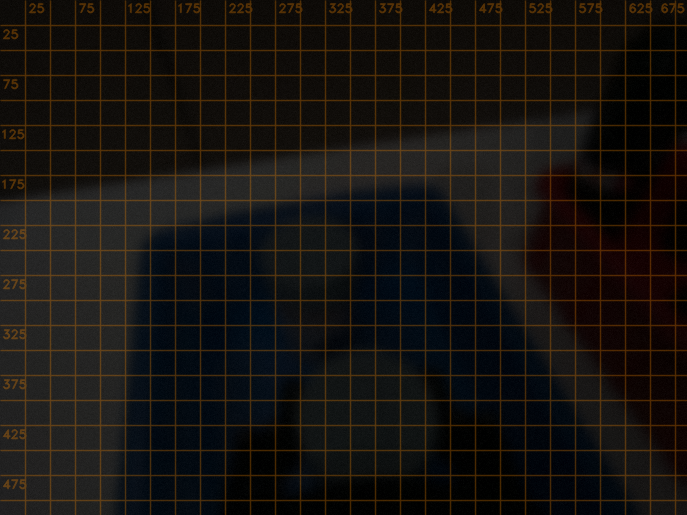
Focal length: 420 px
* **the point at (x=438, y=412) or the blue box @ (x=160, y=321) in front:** the point at (x=438, y=412)
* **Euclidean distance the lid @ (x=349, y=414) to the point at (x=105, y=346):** 19.1 cm
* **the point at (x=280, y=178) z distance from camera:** 37.8 cm
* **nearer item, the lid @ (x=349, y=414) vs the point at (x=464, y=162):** the lid @ (x=349, y=414)
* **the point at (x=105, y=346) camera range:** 26.7 cm
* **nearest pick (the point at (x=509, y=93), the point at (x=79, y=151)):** the point at (x=79, y=151)
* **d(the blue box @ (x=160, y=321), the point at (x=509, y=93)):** 38.0 cm
